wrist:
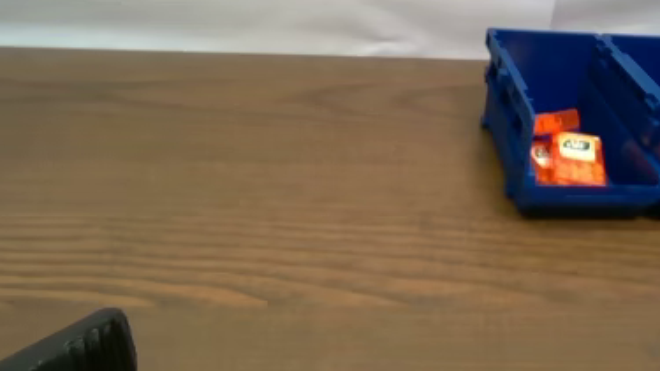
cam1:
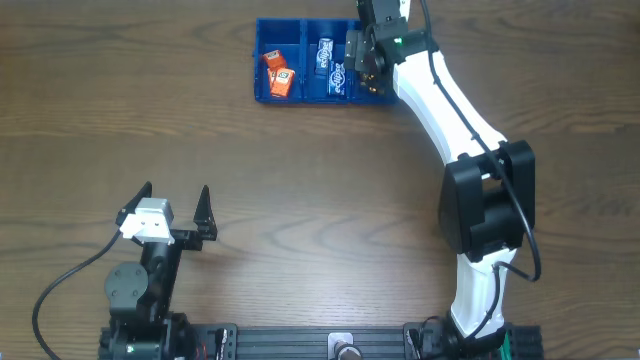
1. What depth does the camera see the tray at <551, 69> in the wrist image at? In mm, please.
472 mm
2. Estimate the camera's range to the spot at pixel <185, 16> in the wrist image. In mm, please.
598 mm
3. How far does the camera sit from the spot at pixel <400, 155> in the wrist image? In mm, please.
457 mm
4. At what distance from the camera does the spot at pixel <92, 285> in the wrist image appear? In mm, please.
350 mm
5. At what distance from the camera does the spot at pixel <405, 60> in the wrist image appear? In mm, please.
608 mm
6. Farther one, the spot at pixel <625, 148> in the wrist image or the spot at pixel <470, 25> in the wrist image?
The spot at pixel <470, 25> in the wrist image
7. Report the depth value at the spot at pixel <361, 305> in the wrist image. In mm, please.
332 mm
